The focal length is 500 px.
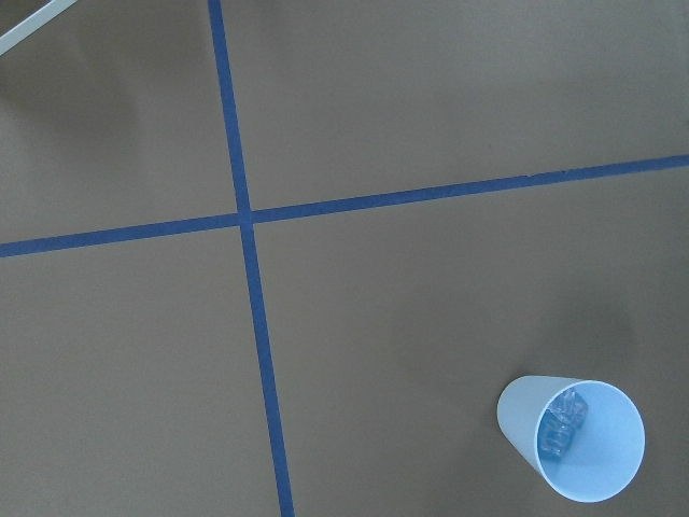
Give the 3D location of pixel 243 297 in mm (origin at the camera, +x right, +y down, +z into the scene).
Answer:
(-78, 28, 384)

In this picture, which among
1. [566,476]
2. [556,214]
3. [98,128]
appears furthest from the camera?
[556,214]

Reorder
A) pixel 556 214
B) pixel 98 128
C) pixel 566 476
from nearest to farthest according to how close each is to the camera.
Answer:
pixel 566 476 → pixel 98 128 → pixel 556 214

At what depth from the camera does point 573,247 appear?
0.417 metres

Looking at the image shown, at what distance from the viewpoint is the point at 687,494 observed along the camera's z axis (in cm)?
41.9

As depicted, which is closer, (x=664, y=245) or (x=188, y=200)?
(x=188, y=200)

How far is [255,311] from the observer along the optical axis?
38.4cm

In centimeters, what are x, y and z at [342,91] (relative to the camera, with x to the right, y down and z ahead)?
(-0.2, -13.6, 40.1)

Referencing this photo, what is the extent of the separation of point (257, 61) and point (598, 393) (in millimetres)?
353

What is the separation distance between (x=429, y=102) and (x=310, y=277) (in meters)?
0.172

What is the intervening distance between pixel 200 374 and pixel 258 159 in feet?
0.557

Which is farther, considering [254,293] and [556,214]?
[556,214]

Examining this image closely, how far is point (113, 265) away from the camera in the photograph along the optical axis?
0.374 metres

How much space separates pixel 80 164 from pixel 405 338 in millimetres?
281

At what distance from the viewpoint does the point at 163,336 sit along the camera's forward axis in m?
0.375

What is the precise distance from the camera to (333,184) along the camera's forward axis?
0.396 meters

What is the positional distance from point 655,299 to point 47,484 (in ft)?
1.639

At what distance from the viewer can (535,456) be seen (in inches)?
12.58

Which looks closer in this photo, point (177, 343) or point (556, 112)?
point (177, 343)

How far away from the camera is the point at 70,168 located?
37.3 cm

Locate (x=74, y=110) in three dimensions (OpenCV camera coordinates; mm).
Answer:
(-203, -114, 376)

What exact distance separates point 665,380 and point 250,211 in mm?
373

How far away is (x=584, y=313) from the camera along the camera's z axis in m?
0.415
